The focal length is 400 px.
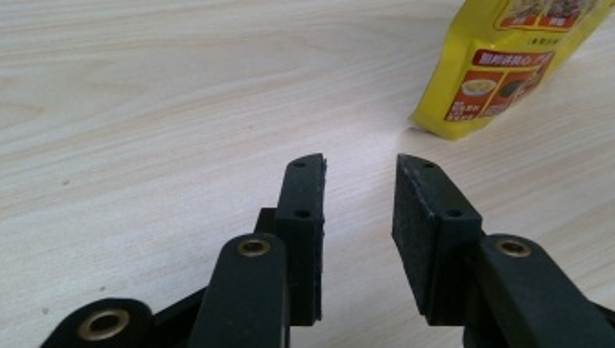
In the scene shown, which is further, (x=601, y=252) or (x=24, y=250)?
(x=601, y=252)

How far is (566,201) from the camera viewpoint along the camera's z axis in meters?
0.173

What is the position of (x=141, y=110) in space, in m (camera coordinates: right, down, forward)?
(-0.071, -0.027, 0.176)

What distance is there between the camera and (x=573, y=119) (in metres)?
0.206

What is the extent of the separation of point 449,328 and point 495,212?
0.190 ft

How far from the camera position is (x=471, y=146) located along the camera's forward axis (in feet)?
0.610

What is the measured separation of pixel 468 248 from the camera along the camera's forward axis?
7.9 centimetres

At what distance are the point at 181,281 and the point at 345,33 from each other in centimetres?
15.7

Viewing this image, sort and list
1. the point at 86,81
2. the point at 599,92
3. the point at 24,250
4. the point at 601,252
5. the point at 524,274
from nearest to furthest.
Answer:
the point at 524,274
the point at 24,250
the point at 601,252
the point at 86,81
the point at 599,92

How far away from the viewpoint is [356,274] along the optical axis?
144mm

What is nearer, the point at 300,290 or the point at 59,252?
the point at 300,290

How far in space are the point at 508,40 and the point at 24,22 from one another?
0.708ft

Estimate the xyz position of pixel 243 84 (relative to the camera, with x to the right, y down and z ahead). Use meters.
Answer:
(-0.030, -0.042, 0.192)

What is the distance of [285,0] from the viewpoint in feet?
0.764

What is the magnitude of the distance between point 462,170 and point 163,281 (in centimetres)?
13.2

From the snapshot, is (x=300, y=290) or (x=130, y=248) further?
(x=130, y=248)

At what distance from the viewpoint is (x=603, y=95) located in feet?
0.723

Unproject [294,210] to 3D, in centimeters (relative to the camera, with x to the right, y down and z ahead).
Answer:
(-0.3, 0.8, 8.3)

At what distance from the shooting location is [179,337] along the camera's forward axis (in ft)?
0.228

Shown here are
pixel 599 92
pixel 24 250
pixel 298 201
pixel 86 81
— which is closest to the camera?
pixel 298 201

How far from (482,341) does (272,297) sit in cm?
4.3

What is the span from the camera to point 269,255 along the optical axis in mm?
72

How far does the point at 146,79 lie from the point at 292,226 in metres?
0.139
